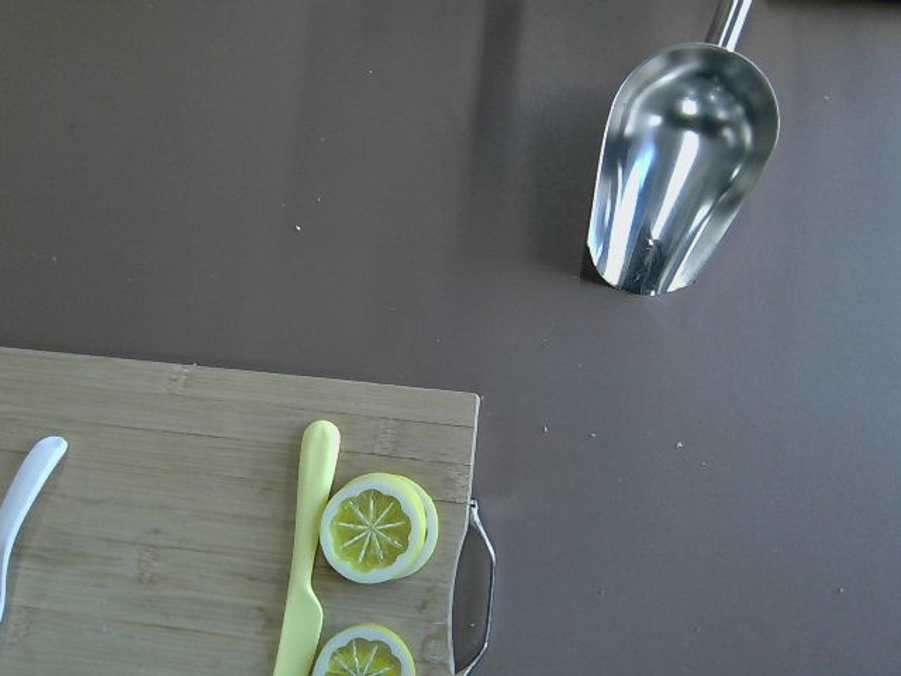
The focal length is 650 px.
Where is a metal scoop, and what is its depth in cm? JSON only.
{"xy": [693, 123], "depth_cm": 40.2}
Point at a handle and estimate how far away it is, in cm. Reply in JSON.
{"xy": [724, 34], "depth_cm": 38.6}
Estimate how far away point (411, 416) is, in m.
0.393
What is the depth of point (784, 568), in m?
0.383
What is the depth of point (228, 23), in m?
0.457
